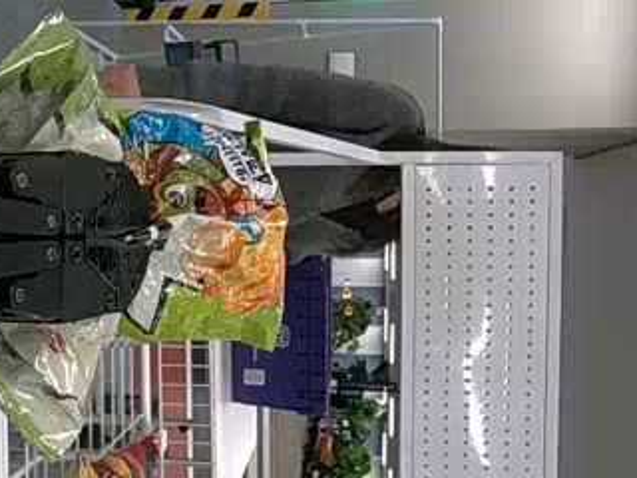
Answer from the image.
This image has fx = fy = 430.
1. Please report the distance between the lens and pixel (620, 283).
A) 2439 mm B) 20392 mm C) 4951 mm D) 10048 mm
A
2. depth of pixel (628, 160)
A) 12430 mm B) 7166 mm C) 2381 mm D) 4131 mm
C
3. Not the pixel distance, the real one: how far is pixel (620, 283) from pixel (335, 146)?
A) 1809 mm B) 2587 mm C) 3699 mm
B
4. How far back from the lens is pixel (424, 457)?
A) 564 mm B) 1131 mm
A
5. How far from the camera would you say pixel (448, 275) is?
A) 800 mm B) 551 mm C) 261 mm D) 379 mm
B
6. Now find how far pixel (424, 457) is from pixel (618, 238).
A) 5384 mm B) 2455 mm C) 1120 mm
B
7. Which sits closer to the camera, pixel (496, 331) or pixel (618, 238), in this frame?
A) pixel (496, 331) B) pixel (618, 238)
A
